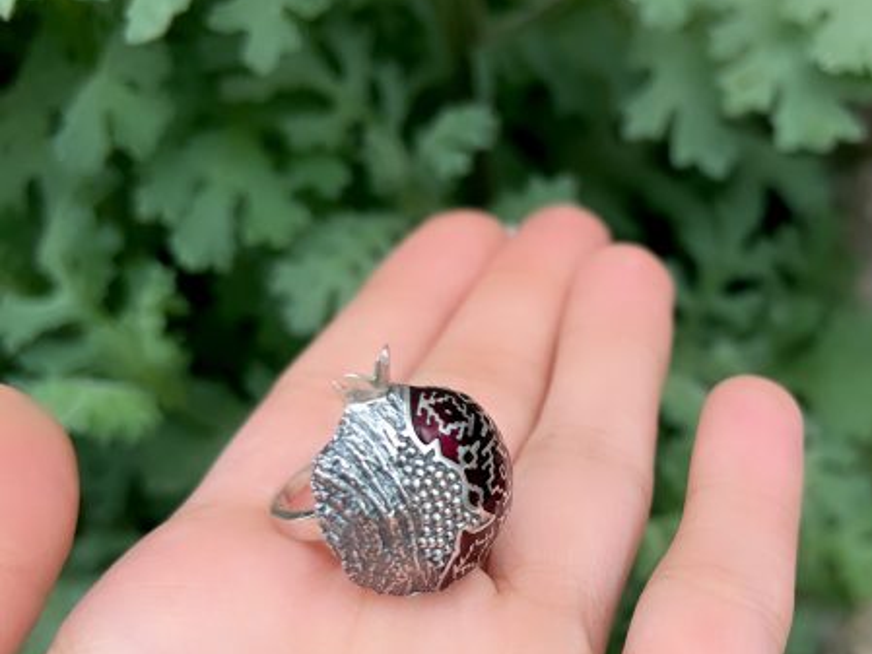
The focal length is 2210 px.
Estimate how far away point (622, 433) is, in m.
0.267
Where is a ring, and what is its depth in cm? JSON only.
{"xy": [402, 486], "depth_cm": 24.2}
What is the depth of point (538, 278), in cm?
29.0
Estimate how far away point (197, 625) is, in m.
0.237
